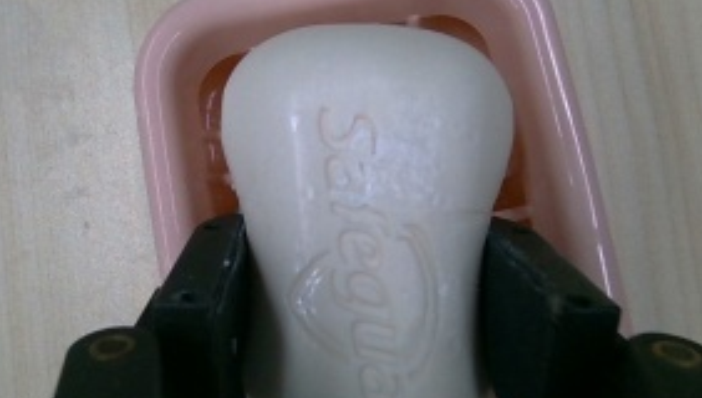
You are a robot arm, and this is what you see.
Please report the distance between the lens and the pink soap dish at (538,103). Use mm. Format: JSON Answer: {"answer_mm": 106}
